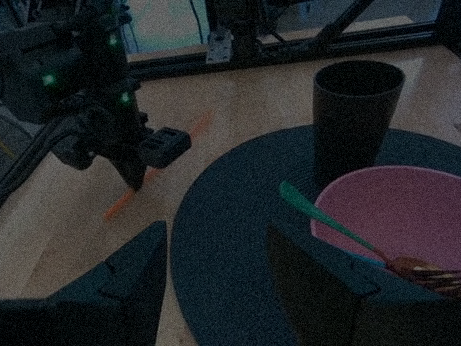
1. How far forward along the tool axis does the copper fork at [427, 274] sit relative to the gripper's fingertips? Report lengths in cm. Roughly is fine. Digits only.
11
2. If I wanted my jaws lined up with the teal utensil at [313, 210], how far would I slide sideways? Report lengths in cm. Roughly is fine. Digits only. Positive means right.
+9
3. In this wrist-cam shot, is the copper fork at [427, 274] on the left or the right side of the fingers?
right
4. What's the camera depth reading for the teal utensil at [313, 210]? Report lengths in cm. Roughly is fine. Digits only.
25
